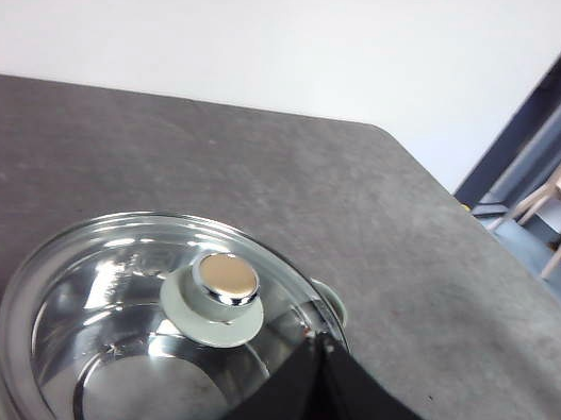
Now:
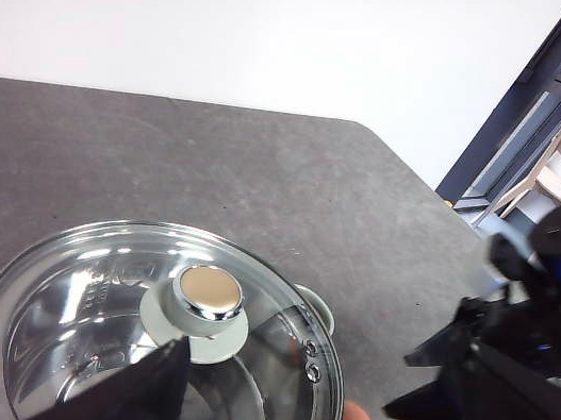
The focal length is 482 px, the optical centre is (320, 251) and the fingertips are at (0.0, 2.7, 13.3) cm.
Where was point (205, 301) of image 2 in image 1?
[222, 287]
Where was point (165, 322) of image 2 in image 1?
[184, 307]
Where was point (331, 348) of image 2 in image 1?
[344, 342]
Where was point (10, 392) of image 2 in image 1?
[36, 372]
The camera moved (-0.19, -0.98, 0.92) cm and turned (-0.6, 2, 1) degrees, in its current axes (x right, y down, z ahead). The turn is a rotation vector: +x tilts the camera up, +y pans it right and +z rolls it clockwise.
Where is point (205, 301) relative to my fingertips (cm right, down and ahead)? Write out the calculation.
In image 1: (222, 287)
Lens distortion: small
Corrected for the turn = (222, 287) rotated by (0.6, -2, -1) degrees = (205, 284)
Disparity in y = 284 - 301 = -17 px
Pixels from centre = 284 - 251 = 33 px
Depth = (focal length · move down - pixels from centre · move ahead) / disparity = (482 · (-0.98) - 33 · 0.92) / (-17) = (-472.36 - 30.36) / (-17) = -502.72 / (-17) = 29.6 cm
Right of the camera = (x - centre x) · depth / focal length = (205 - 320) · 29.6 / 482 = -7.1 cm
Down from the camera = (y - centre y) · depth / focal length = (301 - 251) · 29.6 / 482 = 3.1 cm
From the fingertips = (right, down, depth) - fingertips = (-7.1, 3.1, 29.6) - (0.0, 2.7, 13.3) = (-7.1, 0.4, 16.3) cm
Would the fingertips close on that exact spot? no
